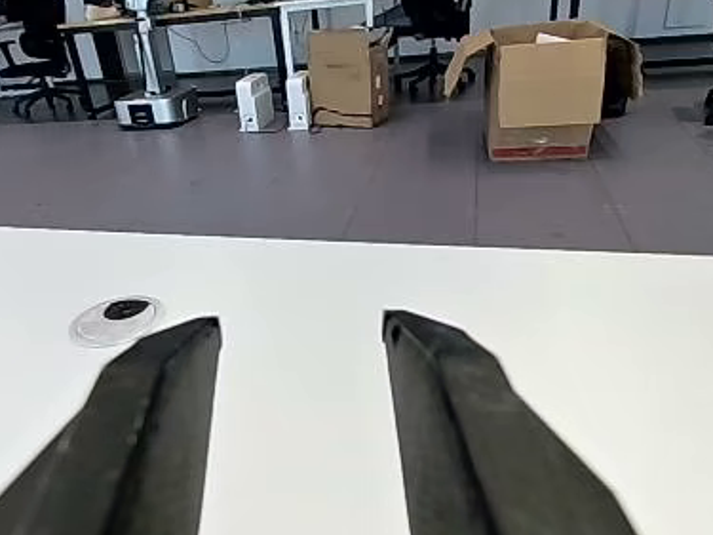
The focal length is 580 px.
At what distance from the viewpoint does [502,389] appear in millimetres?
72

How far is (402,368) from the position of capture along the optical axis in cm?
9.0

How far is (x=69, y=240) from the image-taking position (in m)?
0.50

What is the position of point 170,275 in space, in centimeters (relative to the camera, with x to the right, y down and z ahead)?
(-14.4, 0.6, 43.7)

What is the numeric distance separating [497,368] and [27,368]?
1.157 feet

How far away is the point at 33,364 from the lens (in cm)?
35.1

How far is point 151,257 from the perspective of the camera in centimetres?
46.5

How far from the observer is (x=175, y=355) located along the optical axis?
77mm

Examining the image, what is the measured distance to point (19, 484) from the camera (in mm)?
59

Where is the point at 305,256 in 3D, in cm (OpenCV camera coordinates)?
(-4.0, -0.9, 44.3)

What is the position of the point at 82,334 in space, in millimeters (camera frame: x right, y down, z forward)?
(-182, 44, 375)

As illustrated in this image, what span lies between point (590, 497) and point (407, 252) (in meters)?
0.37

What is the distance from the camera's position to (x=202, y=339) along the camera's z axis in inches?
3.35

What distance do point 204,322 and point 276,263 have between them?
35.0cm

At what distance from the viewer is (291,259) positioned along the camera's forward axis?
43.9 cm
